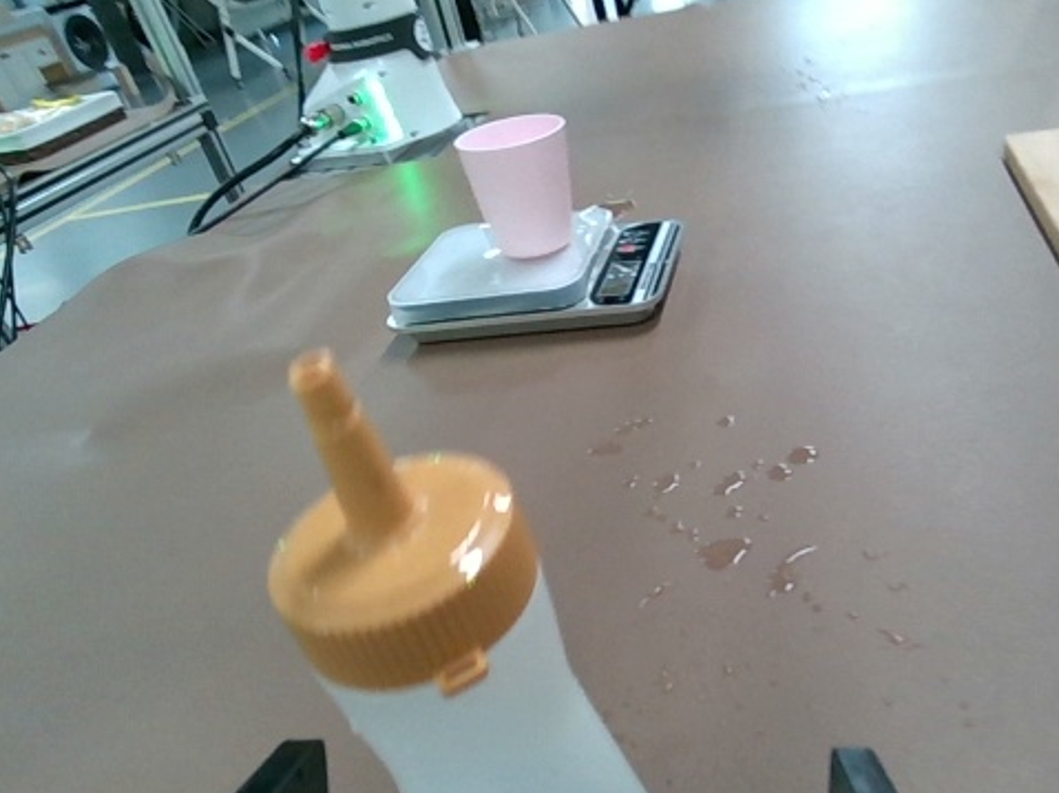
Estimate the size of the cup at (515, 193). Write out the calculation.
Physical span ≈ 10.3 cm
Edges: (508, 119), (521, 257)
Span in pixels = √((521 - 508)² + (257 - 119)²) = 139 px
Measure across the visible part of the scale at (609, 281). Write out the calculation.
Physical span ≈ 20.5 cm
Edges: (395, 285), (677, 259)
Span in pixels = √((677 - 395)² + (285 - 259)²) = 283 px
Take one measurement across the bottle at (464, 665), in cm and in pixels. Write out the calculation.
Physical span ≈ 4.7 cm
Edges: (350, 717), (555, 624)
Span in pixels = √((555 - 350)² + (717 - 624)²) = 225 px
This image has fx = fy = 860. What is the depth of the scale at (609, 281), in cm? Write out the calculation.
Depth = focal length × physical span / span in pixels = 860 × 20.5 / 283 = 62.3 cm
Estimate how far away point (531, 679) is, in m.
0.19
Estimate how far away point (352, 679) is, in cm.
16.5
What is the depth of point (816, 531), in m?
0.39
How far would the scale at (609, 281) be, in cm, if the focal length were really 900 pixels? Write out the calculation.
Depth = focal length × physical span / span in pixels = 900 × 20.5 / 283 = 65.2 cm
